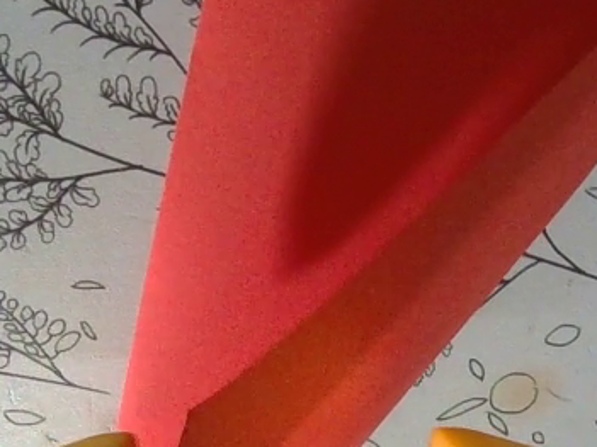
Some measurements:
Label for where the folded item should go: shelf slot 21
Guess how far point (46,90) is from the lens. [cm] Tell me briefly.
=> Roughly 9.5 cm.
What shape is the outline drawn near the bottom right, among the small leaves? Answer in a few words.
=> A rounded, nearly circular outline
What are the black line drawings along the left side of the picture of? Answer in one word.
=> Branches
For the log: distance between point (264,230) and the point at pixel (393,96) in cm? Tell me briefly.
=> Estimated: 2.8 cm.
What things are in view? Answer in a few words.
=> Folded red sheet, plant-patterned surface, orange gripper tips
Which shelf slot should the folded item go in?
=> The folded item should go in shelf slot 21.
Is the gap between the camera and point (454,164) smaller than 5 cm? Return a boolean.
=> false
Which one is farther, camera-wise: the point at pixel (393,96) or point (468,390)? Answer in a sentence.
=> Point (468,390) sits farther back.
